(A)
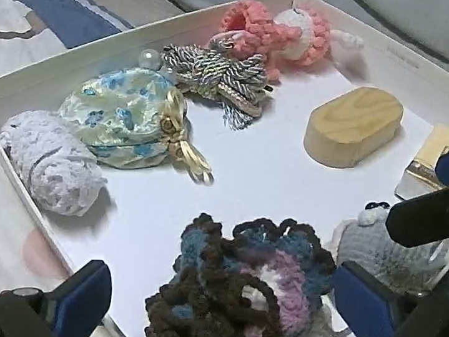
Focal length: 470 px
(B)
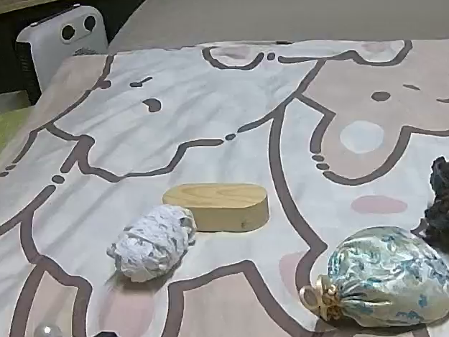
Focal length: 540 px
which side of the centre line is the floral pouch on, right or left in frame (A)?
Left

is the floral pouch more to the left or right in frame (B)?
Right

